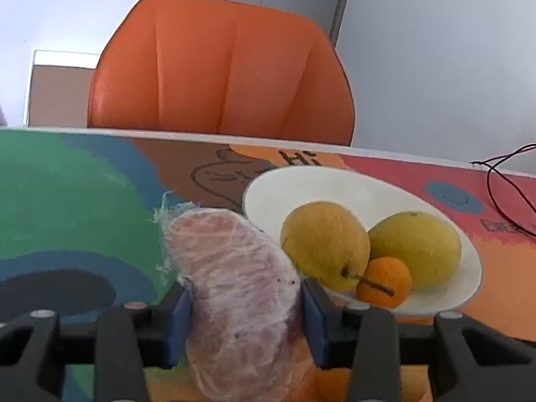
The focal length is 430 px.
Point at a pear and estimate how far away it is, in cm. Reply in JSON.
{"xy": [325, 240], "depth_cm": 26.2}
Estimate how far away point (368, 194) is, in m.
0.407
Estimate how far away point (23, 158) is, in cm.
39.1
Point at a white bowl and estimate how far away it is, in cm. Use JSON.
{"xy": [286, 188], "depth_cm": 37.6}
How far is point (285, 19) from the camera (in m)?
0.789
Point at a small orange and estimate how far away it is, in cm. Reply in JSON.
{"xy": [385, 271], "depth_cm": 27.2}
